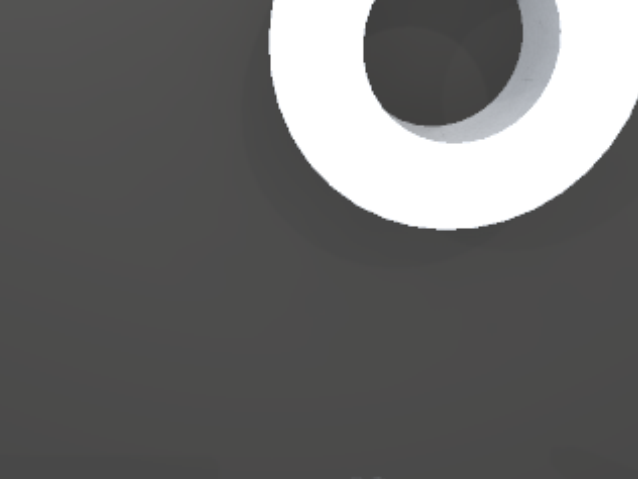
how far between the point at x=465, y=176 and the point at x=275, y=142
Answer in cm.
3.8 centimeters.

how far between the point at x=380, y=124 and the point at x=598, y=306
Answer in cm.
6.8 centimeters.

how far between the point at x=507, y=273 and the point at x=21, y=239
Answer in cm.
10.0 centimeters.

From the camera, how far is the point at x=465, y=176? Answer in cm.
12.4 centimeters.

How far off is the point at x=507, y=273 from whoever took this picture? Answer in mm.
150 millimeters.

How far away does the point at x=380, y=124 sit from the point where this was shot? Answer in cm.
12.0 centimeters.

